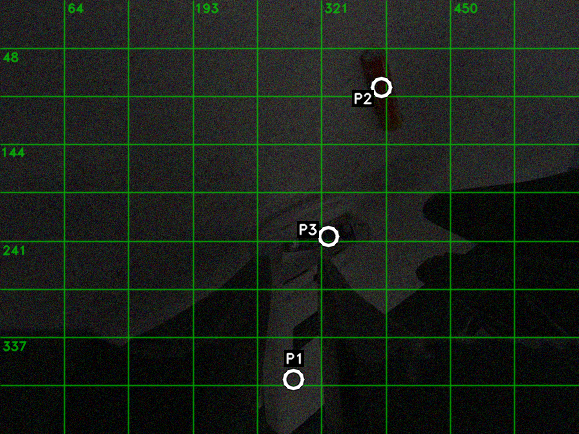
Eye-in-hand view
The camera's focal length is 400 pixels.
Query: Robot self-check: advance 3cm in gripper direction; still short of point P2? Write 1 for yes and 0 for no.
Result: 1
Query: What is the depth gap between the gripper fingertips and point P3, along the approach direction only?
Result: Roughly 2.4cm ahead of the tips.
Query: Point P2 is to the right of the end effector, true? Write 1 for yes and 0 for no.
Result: 1
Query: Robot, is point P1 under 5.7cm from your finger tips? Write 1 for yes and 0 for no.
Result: 0
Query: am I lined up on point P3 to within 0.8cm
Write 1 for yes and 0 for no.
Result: 0
